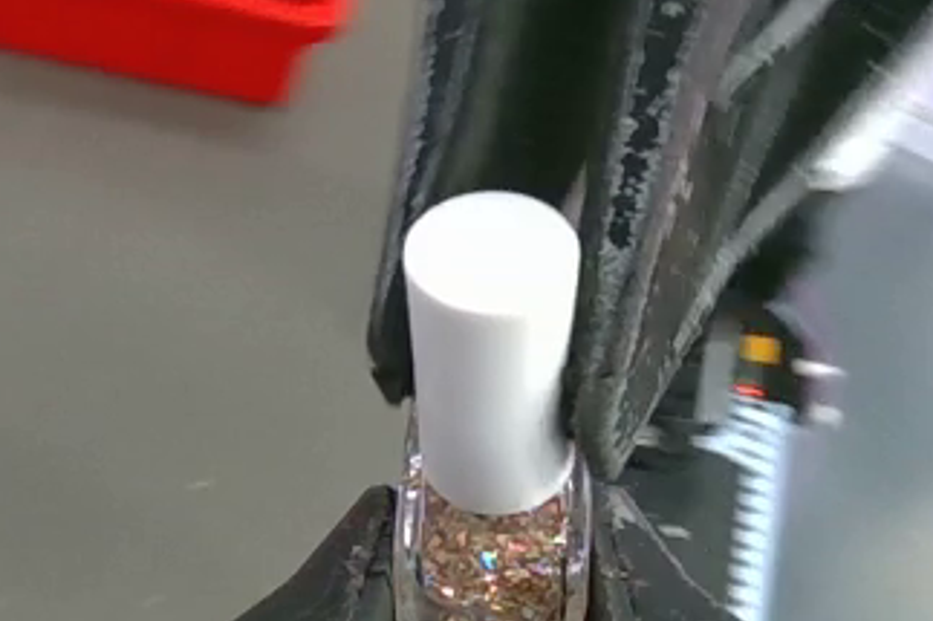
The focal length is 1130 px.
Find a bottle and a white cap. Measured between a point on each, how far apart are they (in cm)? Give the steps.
Bottle: pixel (489, 582), depth ≈ 11.8 cm
White cap: pixel (489, 258), depth ≈ 10.0 cm
Difference in the image plane ≈ 3.2 cm
Depth difference = 11.8 − 10.0 = 1.8 cm
Total distance = √(difference in the image plane² + depth difference²) = √(3.2² + 1.8²) = 3.7 cm
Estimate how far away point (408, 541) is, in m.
0.121
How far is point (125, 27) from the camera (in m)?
0.546
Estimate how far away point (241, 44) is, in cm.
55.8
